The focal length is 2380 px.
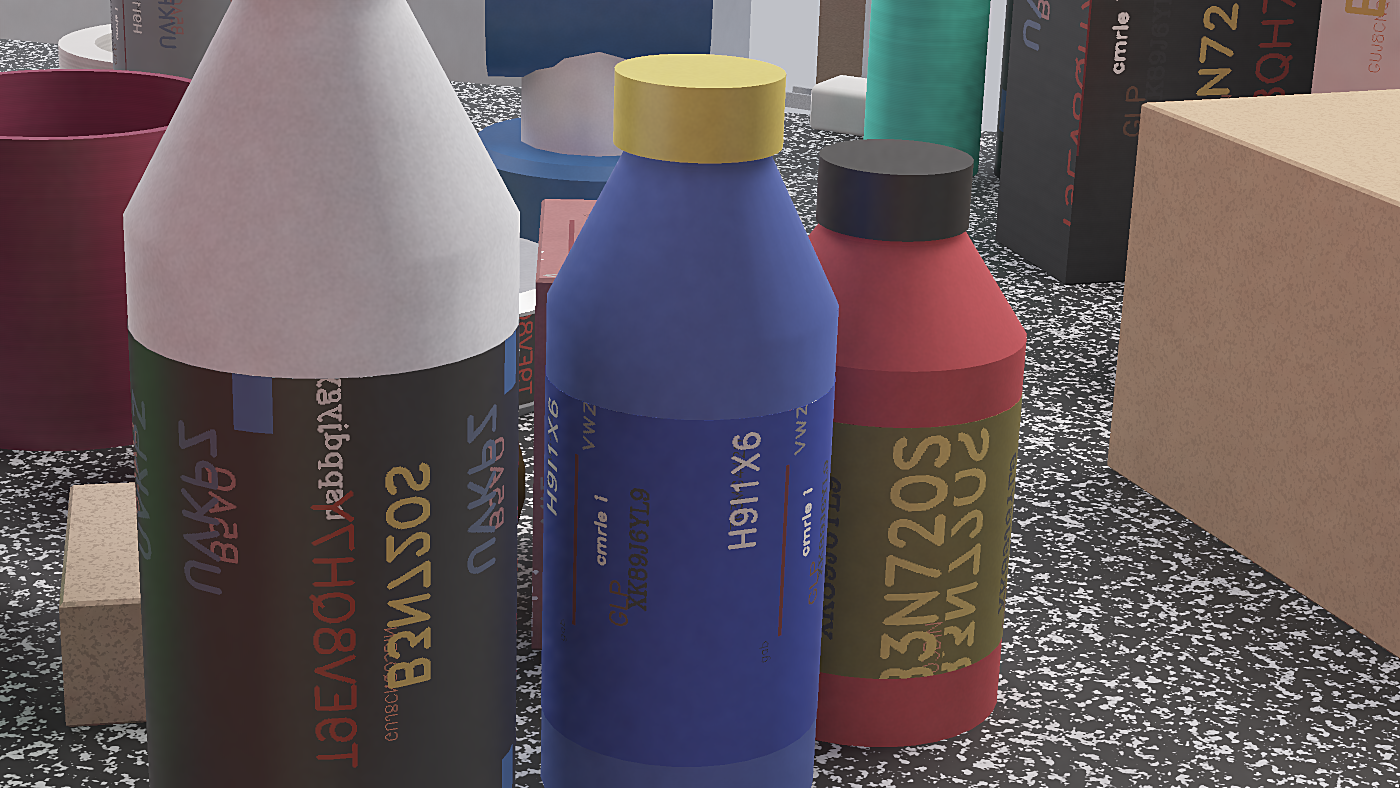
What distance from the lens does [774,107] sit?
16.12 inches

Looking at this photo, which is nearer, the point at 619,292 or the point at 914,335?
the point at 619,292

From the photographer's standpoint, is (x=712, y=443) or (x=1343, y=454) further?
(x=1343, y=454)

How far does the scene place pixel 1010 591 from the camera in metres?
0.547

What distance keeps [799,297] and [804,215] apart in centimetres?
45.4

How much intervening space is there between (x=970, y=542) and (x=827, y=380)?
0.195ft

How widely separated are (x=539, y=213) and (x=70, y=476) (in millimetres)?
227

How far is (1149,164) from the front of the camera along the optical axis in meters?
0.594

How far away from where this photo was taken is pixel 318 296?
351 mm

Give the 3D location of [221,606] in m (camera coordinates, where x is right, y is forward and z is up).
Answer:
(-0.074, 0.370, -0.033)

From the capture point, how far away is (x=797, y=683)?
43.7 cm

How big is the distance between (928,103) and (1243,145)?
357mm

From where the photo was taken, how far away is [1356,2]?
0.725 metres

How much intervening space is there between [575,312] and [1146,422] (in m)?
0.236

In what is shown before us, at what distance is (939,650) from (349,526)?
0.148 meters

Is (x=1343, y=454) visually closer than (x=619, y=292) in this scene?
No

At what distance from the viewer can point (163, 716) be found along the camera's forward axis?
386 millimetres

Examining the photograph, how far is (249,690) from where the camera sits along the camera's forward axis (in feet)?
1.224

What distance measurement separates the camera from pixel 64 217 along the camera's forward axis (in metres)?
0.593

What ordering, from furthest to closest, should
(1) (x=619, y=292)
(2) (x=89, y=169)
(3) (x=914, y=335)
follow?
(2) (x=89, y=169) → (3) (x=914, y=335) → (1) (x=619, y=292)

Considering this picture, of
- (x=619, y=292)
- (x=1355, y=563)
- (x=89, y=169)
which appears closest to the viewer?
(x=619, y=292)

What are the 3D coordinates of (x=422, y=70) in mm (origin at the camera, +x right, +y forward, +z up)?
(-43, 364, 50)

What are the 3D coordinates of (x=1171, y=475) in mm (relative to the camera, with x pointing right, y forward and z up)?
(118, 597, -20)
